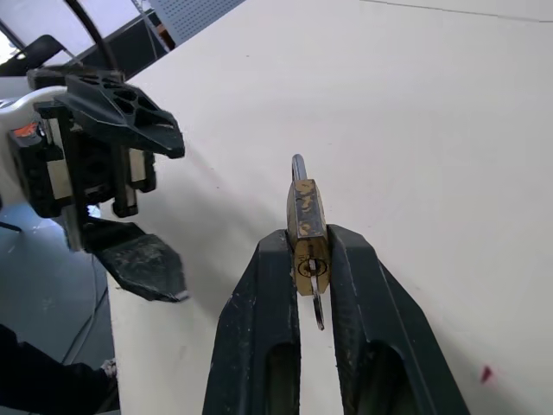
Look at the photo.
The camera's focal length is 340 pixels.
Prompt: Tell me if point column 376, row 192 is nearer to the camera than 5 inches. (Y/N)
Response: N

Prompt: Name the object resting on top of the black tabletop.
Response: The tabletop is white, not black, and no object is clearly resting on it.

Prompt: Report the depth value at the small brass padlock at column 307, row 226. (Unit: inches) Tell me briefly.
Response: Roughly 3.6 inches.

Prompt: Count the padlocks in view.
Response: There is one padlock.

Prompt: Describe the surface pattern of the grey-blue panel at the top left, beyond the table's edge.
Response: Rows of small dots or holes

